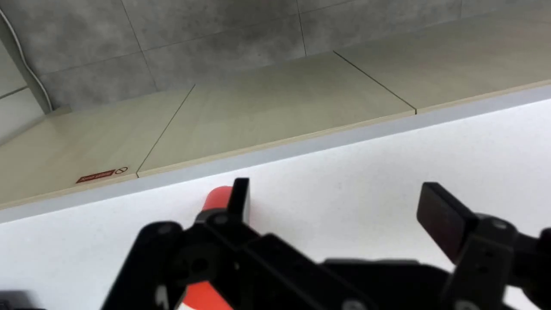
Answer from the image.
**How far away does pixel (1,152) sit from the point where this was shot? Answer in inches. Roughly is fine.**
33 inches

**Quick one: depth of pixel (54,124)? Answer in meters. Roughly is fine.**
1.00 meters

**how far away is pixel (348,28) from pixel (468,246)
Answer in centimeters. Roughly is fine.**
111 centimeters

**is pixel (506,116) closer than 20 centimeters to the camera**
no

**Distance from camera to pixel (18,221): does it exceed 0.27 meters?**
yes

